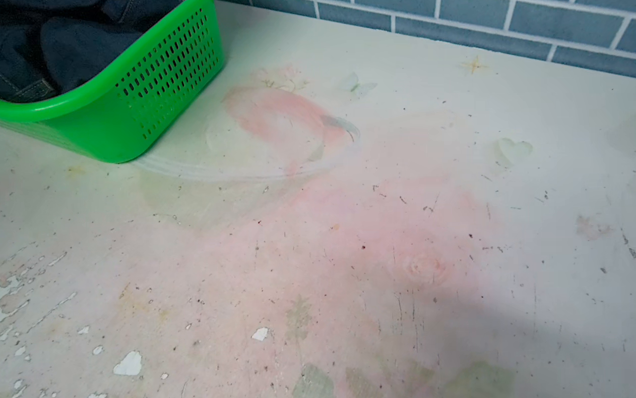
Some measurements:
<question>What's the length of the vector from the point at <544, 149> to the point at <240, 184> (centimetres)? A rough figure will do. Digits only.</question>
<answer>31</answer>
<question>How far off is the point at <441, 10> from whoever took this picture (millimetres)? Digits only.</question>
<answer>456</answer>
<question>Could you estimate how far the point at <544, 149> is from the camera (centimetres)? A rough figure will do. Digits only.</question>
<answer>32</answer>
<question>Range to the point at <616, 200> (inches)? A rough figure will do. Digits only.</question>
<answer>11</answer>
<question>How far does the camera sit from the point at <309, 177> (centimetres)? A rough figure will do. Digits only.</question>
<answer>36</answer>
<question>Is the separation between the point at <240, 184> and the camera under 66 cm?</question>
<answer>yes</answer>
